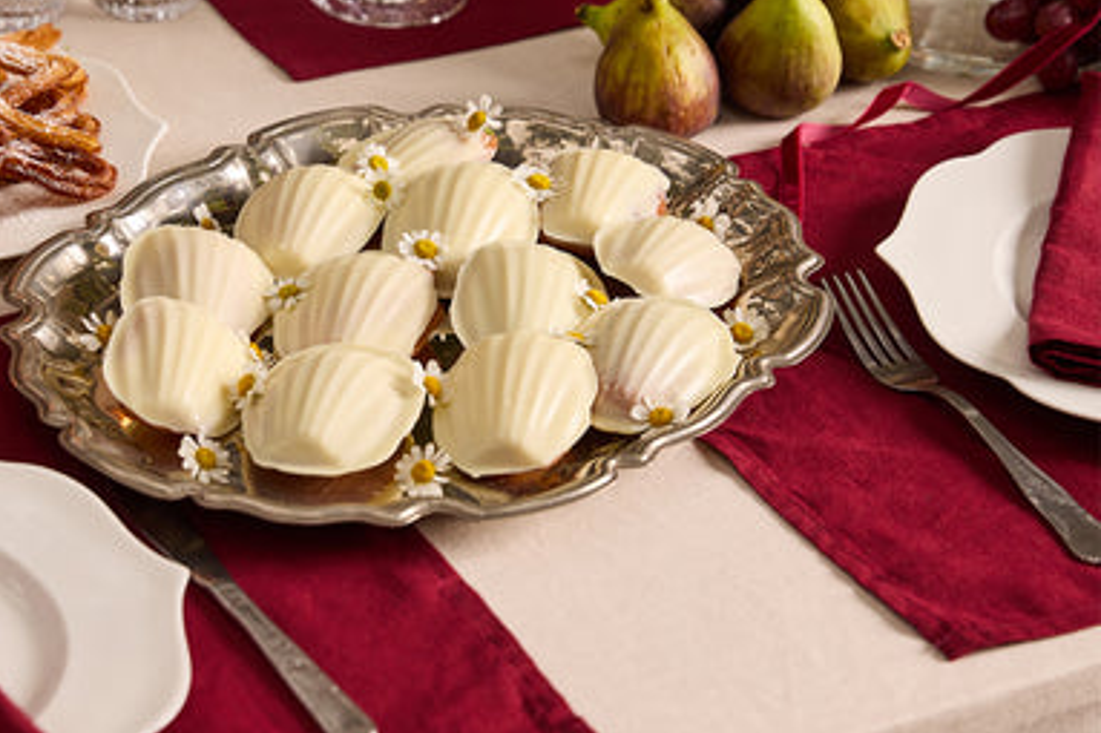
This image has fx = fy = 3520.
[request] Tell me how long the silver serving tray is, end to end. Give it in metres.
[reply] 0.32 m.
